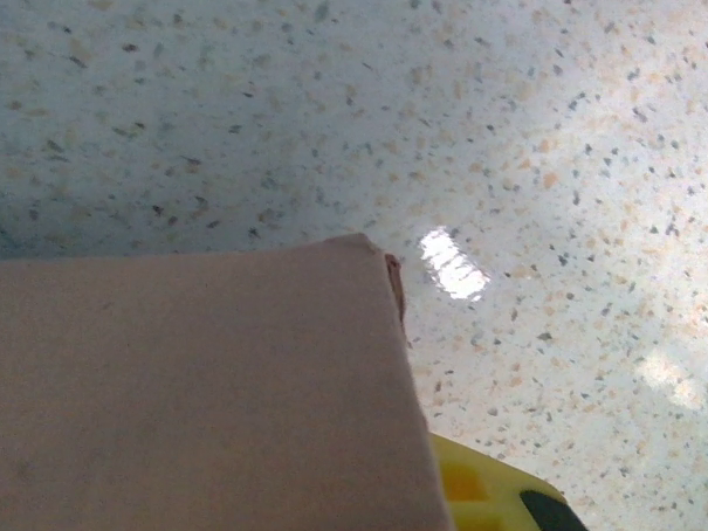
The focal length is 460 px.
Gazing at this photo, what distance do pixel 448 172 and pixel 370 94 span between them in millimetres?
27

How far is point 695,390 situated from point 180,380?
0.560 feet

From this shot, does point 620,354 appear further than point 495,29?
Yes

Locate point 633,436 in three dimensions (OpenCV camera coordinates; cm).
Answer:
(9.3, 5.7, 14.9)

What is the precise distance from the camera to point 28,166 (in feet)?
0.296

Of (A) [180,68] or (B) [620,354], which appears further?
(B) [620,354]

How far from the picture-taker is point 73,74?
88 mm

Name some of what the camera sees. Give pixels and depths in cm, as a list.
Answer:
- flat brown panel [192, 397]: 4.8 cm

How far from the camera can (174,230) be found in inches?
3.93

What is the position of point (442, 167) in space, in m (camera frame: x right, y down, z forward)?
(0.022, -0.024, 0.111)

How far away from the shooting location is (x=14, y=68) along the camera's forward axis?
86 millimetres

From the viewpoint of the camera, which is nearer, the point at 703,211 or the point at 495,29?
the point at 495,29

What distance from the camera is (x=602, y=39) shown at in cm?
11.3

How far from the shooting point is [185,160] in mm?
97

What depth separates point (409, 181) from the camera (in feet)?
0.361

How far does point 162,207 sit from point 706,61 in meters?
0.144

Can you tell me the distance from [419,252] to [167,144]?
6.2 cm

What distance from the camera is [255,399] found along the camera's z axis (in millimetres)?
47
